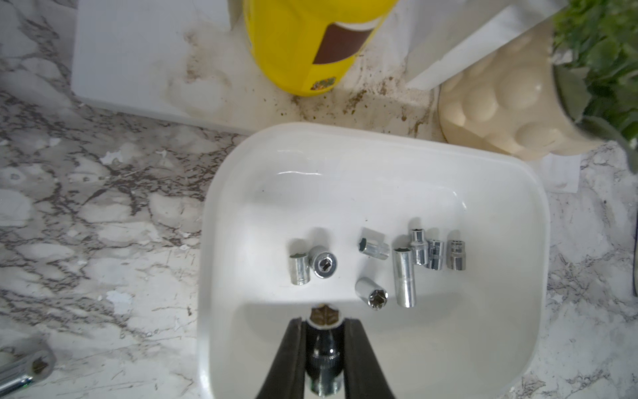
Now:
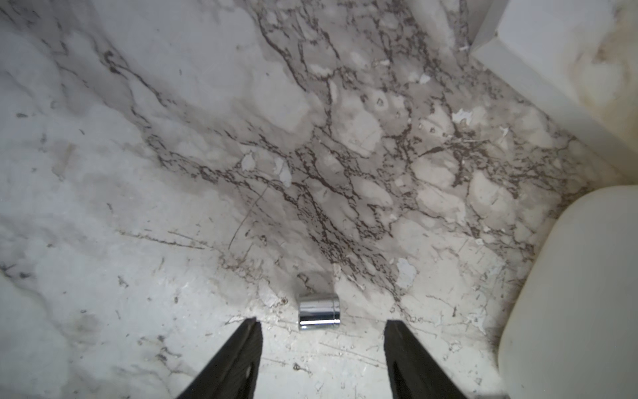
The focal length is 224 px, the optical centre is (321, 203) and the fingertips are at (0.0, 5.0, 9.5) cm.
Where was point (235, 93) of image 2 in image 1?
out of view
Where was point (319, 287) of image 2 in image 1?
[30, 350]
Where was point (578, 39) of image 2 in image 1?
[162, 70]
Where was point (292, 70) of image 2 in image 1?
out of view
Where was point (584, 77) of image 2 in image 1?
[185, 96]
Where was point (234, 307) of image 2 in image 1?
out of view
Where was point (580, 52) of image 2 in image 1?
[170, 78]
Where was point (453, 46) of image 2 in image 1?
[71, 106]
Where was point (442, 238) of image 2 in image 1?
[144, 259]
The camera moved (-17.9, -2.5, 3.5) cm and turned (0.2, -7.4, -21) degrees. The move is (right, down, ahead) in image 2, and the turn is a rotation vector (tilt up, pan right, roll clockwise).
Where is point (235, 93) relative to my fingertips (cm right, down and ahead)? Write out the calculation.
Match in image 1: out of view, so can't triangulate
Depth ≈ 11.0 cm
Right of the camera ≈ -4.2 cm
Down from the camera ≈ -5.0 cm
Offset = (right, down, depth) - fingertips = (-4.2, -5.0, 11.0) - (0.0, 5.0, 9.5) = (-4.2, -10.0, 1.5) cm
Between the fingers? no
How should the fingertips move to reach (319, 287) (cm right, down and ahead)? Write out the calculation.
Match in image 1: (30, 350)
Lens distortion: small
Without the rotation = (30, 350) rotated by (-0.2, 7.4, 21) degrees = (70, 237)
Shift in x = 70 - 319 = -249 px
Pixels from centre = 70 - 321 = -251 px
Depth = (focal length * move right - pixels from centre * move ahead) / shift = (224 * (-17.9) - (-251) * 3.5) / (-249) = (-4009.6 - (-878.5)) / (-249) = -3131.1 / (-249) = 12.6 cm
Right of the camera ≈ -0.1 cm
Down from the camera ≈ 4.5 cm
Offset = (right, down, depth) - fingertips = (-0.1, 4.5, 12.6) - (0.0, 5.0, 9.5) = (-0.1, -0.5, 3.1) cm
Between the fingers? no
